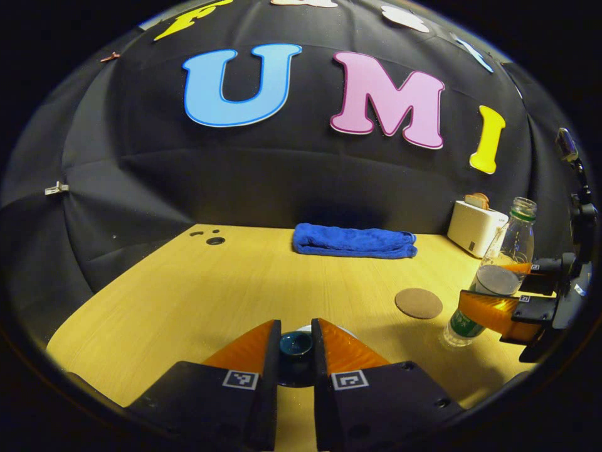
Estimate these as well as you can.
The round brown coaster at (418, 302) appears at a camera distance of 11 inches.
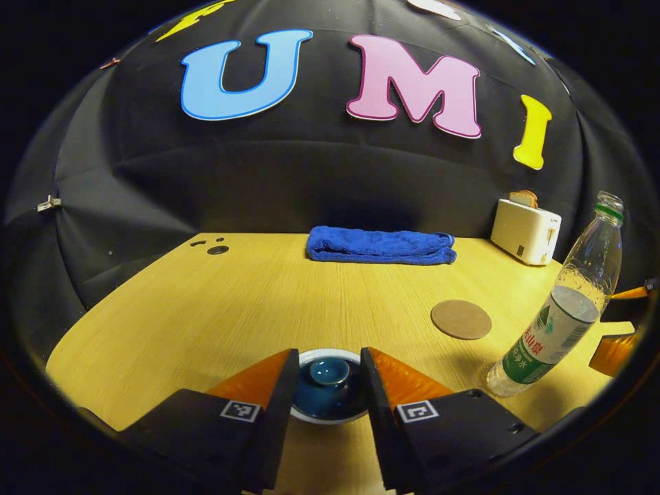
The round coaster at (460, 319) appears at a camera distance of 10 inches.
